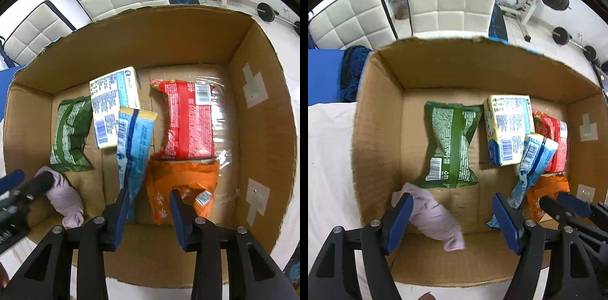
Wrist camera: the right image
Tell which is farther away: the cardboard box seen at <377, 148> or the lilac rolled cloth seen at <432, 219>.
The lilac rolled cloth
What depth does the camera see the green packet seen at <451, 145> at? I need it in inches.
6 in
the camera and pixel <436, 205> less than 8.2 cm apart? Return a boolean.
False
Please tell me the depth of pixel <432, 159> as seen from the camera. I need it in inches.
6 in
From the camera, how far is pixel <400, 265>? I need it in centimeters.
12 cm
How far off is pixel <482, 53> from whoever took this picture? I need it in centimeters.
12 cm
